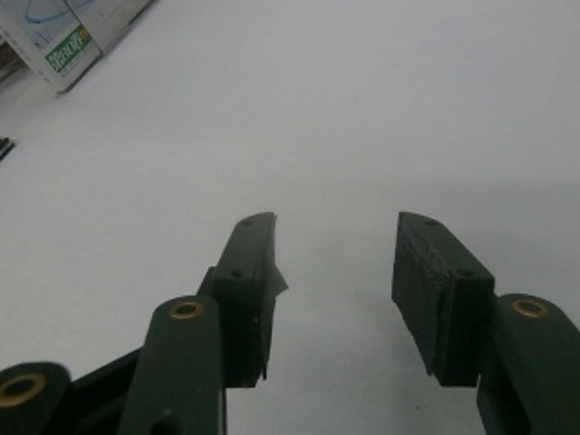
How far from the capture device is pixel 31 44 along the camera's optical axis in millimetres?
287

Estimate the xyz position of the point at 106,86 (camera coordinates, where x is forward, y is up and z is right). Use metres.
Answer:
(0.302, 0.100, -0.140)

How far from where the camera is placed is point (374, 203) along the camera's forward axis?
155 millimetres

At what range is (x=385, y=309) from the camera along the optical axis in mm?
127

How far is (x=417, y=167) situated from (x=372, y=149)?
0.076 ft

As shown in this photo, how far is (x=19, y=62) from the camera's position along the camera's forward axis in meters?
0.388

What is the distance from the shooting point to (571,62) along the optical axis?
165 millimetres

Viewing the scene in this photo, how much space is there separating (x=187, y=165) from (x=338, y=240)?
0.099 metres

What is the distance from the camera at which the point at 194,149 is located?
0.704 feet

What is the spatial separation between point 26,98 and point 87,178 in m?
0.172

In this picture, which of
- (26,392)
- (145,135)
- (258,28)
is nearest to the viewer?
(26,392)

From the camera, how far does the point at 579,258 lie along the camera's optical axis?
0.117 meters

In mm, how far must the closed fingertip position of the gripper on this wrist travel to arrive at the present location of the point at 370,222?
42

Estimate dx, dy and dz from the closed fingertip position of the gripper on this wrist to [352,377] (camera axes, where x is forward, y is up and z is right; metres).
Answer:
(0.006, -0.042, 0.007)

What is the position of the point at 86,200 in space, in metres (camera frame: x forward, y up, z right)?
(0.218, 0.009, -0.111)

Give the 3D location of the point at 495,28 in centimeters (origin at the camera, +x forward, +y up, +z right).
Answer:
(19.6, 9.6, 10.4)

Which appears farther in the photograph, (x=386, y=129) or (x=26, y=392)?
(x=386, y=129)

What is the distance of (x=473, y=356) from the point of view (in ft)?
0.236

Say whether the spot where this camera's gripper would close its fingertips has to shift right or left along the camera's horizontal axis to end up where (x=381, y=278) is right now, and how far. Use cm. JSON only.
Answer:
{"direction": "right", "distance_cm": 2.0}

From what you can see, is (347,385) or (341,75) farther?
(341,75)

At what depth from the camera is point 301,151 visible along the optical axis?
186mm

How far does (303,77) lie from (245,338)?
182 millimetres

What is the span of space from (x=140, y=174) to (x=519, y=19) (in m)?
0.212

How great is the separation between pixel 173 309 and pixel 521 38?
0.662 ft

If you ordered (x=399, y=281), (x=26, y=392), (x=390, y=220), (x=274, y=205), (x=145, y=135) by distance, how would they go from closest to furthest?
1. (x=26, y=392)
2. (x=399, y=281)
3. (x=390, y=220)
4. (x=274, y=205)
5. (x=145, y=135)

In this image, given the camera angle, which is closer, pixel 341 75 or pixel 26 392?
pixel 26 392

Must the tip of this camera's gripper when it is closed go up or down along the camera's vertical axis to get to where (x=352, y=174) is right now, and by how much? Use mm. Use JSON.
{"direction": "up", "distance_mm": 25}
